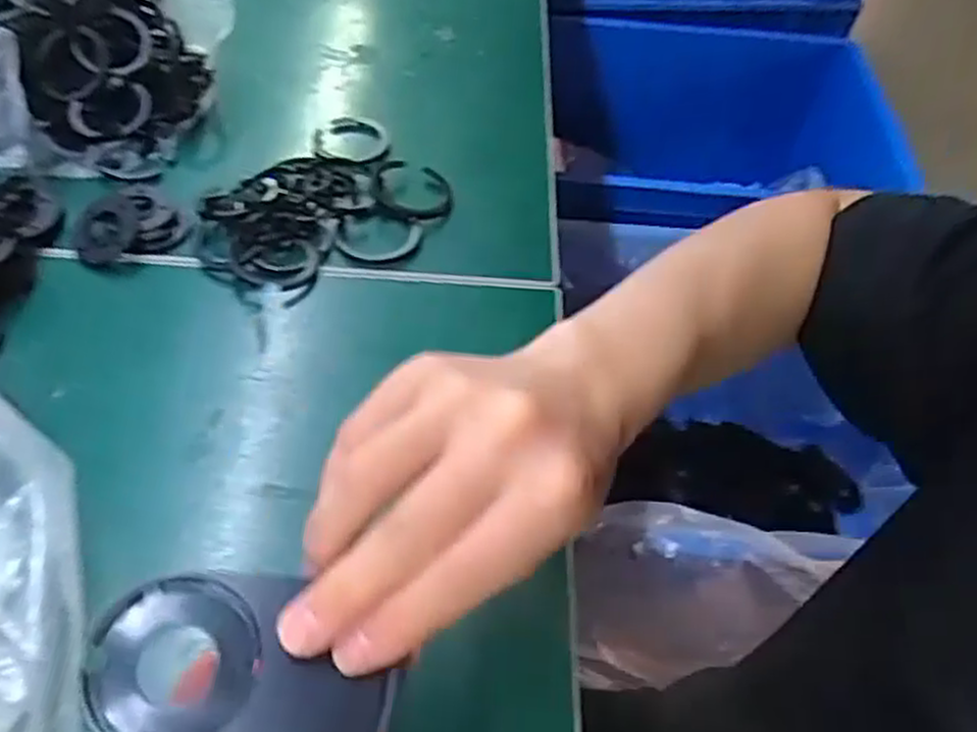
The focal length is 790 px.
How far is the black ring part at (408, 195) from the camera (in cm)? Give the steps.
Edges: (372, 192), (453, 193)
Physical span ≈ 5.0 cm
Apparent span = √((453 - 372)² + (193 - 192)²) = 81 px
Depth = focal length × physical span / apparent span = 790 × 5.0 / 81 = 48.8 cm
